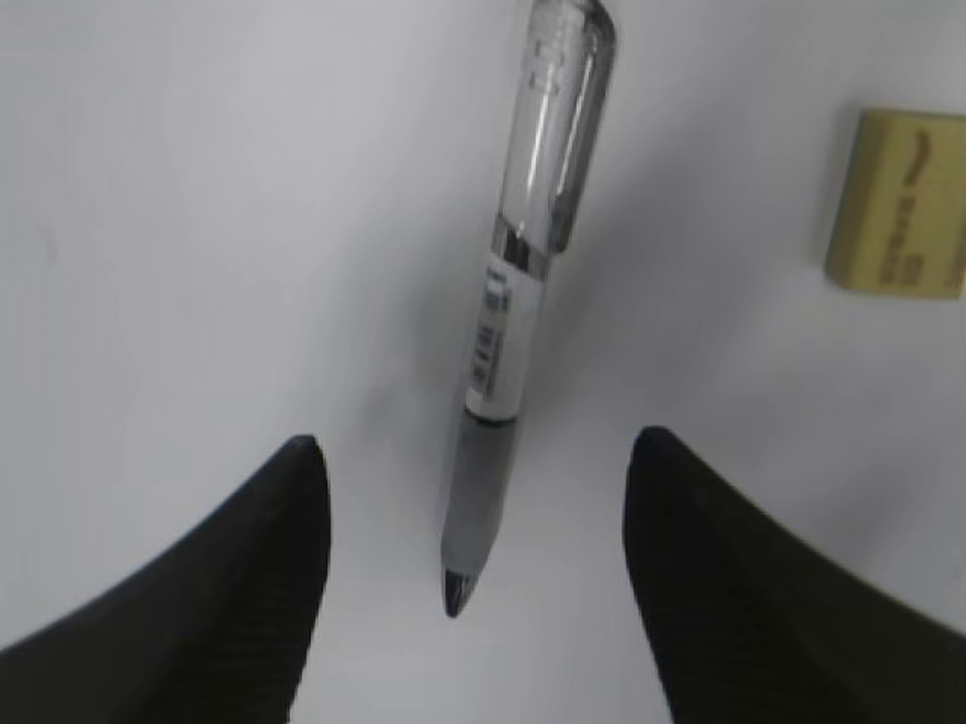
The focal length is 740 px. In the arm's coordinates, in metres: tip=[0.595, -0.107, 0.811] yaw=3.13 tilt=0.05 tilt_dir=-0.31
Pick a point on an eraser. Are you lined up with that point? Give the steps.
Eraser: pixel (897, 199)
Where the gripper would land: (482, 404)
Offset right in the picture ≈ 0.072 m
Offset up in the picture ≈ 0.042 m
Picture right, in the arm's axes = (cos(yaw), sin(yaw)) = (cos(3.13), sin(3.13)) = (-1.000, 0.012)
Picture up, in the arm's axes = (-sin(yaw), cos(yaw)) = (-0.012, -1.000)
Move = offset right × picture right + offset up × picture up = 0.072 × (-1.000, 0.012) + 0.042 × (-0.012, -1.000) = (-0.073, -0.041) m
New position = tip + move = (0.595, -0.107) + (-0.073, -0.041) = (0.522, -0.148) m
Length of the move = √((-0.073)² + (-0.041)²) = 0.084 m
Lined up (within 0.02 m)? 0.084 ≥ 0.02, so no
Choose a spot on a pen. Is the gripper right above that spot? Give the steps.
Pen: pixel (513, 317)
Where the gripper would land: (482, 404)
Offset right in the picture ≈ 0.006 m
Offset up in the picture ≈ 0.018 m
Picture right, in the arm's axes = (cos(yaw), sin(yaw)) = (cos(3.13), sin(3.13)) = (-1.000, 0.012)
Picture up, in the arm's axes = (-sin(yaw), cos(yaw)) = (-0.012, -1.000)
Move = offset right × picture right + offset up × picture up = 0.006 × (-1.000, 0.012) + 0.018 × (-0.012, -1.000) = (-0.006, -0.018) m
New position = tip + move = (0.595, -0.107) + (-0.006, -0.018) = (0.589, -0.125) m
Length of the move = √((-0.006)² + (-0.018)²) = 0.019 m
Lined up (within 0.02 m)? 0.019 < 0.02, so yes
